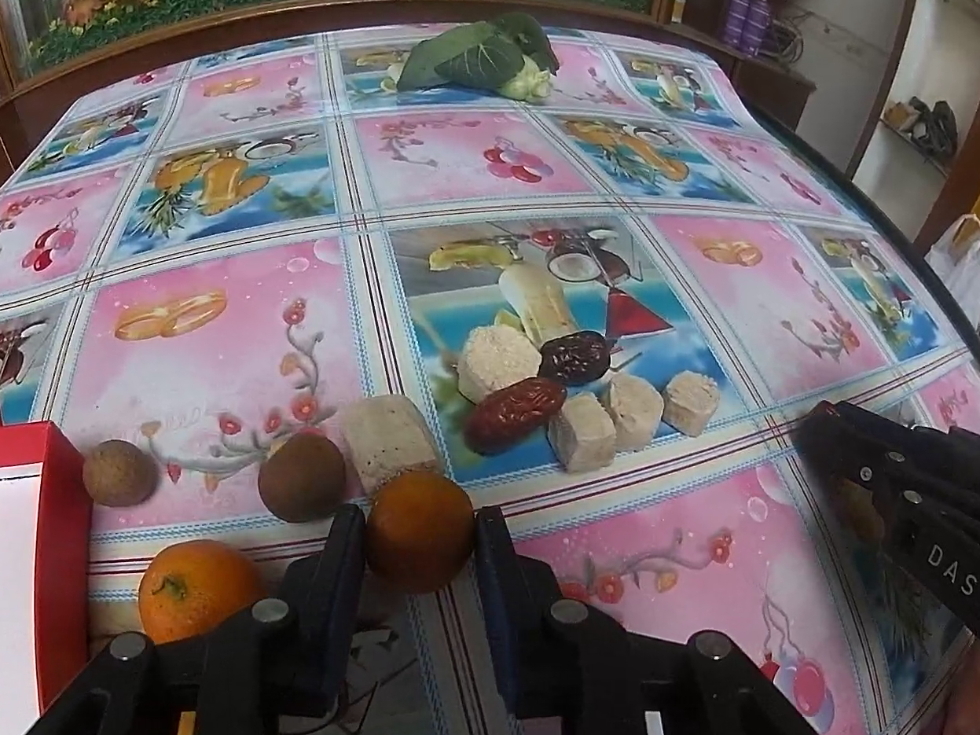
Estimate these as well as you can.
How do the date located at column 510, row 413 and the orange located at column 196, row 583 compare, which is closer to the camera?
Going with the orange.
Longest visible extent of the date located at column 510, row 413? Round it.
Roughly 3 centimeters.
